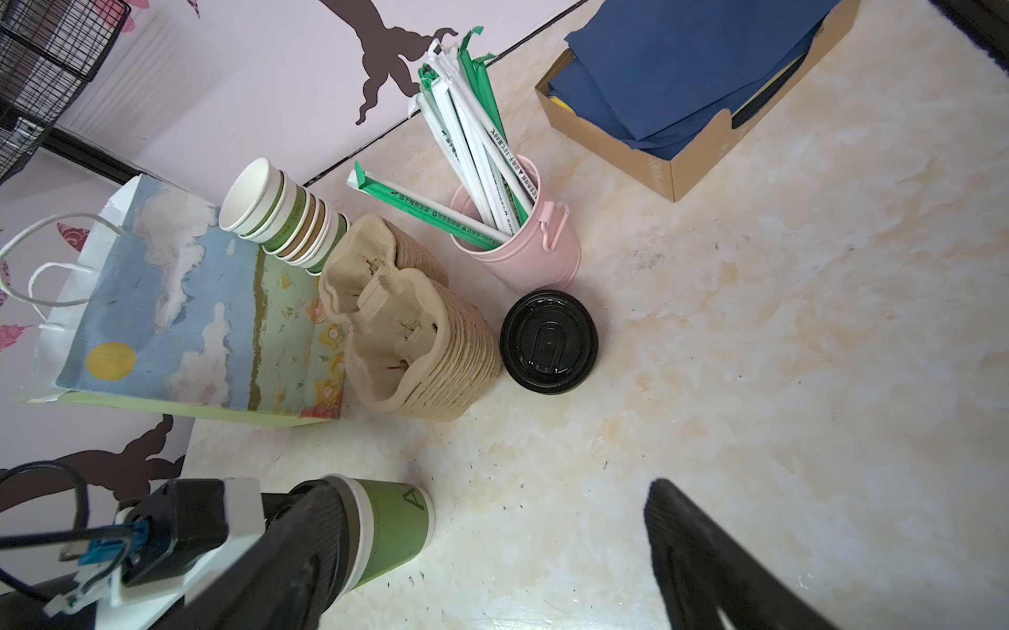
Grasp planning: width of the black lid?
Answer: It measures about 3.5 inches.
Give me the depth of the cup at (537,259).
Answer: About 12.5 inches.
